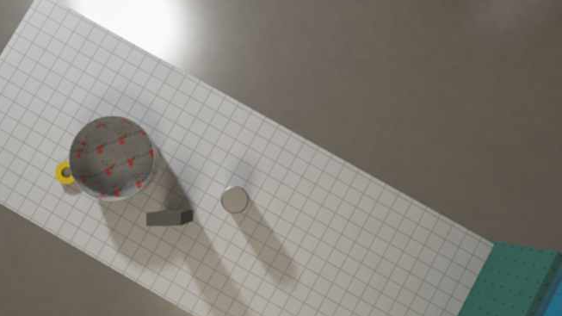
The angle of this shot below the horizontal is 83 deg.
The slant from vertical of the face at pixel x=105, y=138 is 89 deg.
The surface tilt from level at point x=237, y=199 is 0 deg.
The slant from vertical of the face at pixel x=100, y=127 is 6 deg.
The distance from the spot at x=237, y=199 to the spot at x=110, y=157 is 40.9 cm.
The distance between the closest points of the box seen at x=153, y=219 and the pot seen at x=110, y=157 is 7.2 cm.
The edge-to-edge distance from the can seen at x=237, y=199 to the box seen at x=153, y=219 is 9.2 cm.
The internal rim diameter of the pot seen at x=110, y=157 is 22.7 cm.
